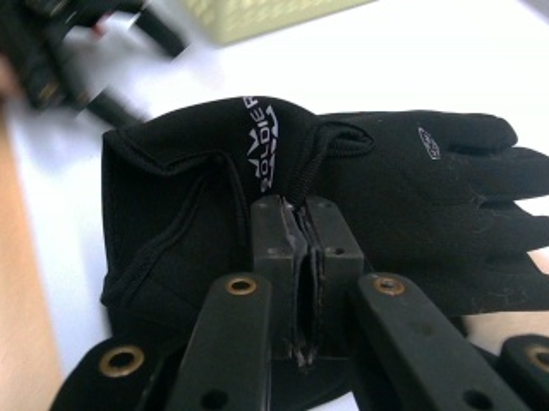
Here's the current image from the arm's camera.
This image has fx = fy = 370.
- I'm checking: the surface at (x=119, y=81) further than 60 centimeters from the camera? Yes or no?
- no
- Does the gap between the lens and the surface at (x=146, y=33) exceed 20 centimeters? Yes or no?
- yes
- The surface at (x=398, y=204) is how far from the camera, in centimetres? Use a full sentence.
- The depth of the surface at (x=398, y=204) is 13.5 centimeters.
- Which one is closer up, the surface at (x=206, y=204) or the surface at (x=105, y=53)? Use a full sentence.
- From the camera's viewpoint, the closer of the surface at (x=206, y=204) and the surface at (x=105, y=53) is the surface at (x=206, y=204).
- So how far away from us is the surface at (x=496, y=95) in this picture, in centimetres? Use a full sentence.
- From the viewpoint of this photo, the surface at (x=496, y=95) is 32.5 centimeters away.
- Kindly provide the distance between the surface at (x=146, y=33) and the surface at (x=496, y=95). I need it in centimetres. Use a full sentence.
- The surface at (x=146, y=33) and the surface at (x=496, y=95) are 29.5 centimeters apart.
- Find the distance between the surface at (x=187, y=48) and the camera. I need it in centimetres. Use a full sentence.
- Looking through the camera, the surface at (x=187, y=48) is about 31.4 centimeters away.
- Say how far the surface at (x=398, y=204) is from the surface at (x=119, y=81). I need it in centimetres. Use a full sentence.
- The vector from the surface at (x=398, y=204) to the surface at (x=119, y=81) has a length of 24.6 centimeters.
